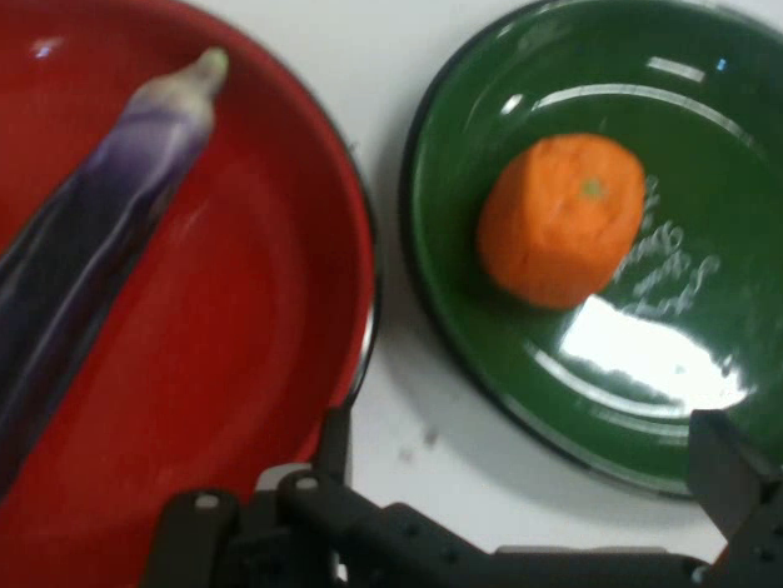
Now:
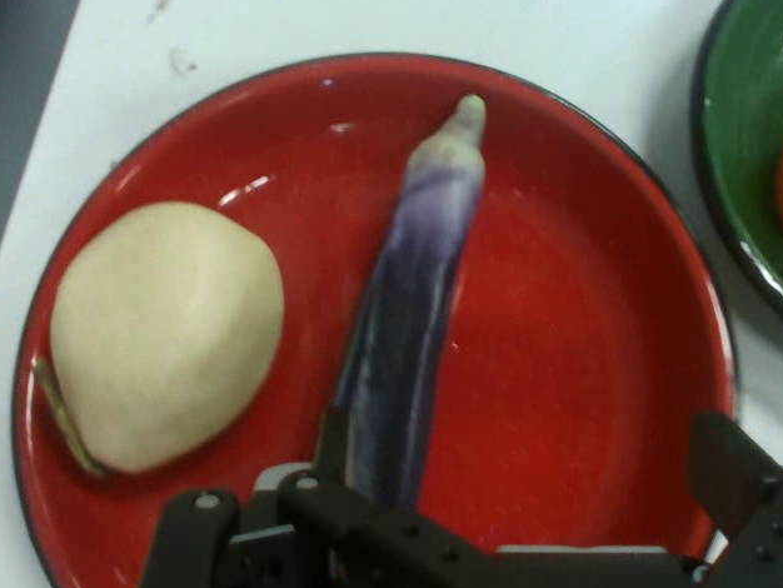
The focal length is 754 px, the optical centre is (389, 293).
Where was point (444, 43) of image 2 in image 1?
[233, 0]
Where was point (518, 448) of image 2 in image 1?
[167, 388]
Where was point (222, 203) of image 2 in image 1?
out of view
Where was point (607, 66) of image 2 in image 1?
[373, 69]
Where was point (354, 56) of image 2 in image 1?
out of view
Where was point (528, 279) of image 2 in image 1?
[232, 238]
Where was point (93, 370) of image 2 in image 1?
out of view
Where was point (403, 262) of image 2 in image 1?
[96, 183]
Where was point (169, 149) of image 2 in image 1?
out of view
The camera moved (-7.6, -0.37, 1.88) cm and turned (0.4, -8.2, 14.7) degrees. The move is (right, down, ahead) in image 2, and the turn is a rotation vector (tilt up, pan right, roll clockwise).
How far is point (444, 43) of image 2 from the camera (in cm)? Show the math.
Match in image 1: (233, 0)
Lens distortion: small
With the camera's turn undone = (233, 0) rotated by (-0.4, 8.2, -14.7) degrees = (276, 48)
Disparity in x = 276 - 444 = -168 px
Pixels from centre = 276 - 389 = -113 px
Depth = (focal length * move right - pixels from centre * move ahead) / disparity = (754 * (-7.6) - (-113) * 1.88) / (-168) = (-5730.4 - (-212.44)) / (-168) = -5517.96 / (-168) = 32.8 cm
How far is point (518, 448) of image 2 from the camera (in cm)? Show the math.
Match in image 1: (167, 388)
Lens distortion: small
With the camera's turn undone = (167, 388) rotated by (-0.4, 8.2, -14.7) degrees = (310, 429)
Disparity in x = 310 - 518 = -208 px
Pixels from centre = 310 - 389 = -79 px
Depth = (focal length * move right - pixels from centre * move ahead) / disparity = (754 * (-7.6) - (-79) * 1.88) / (-208) = (-5730.4 - (-148.52)) / (-208) = -5581.88 / (-208) = 26.8 cm
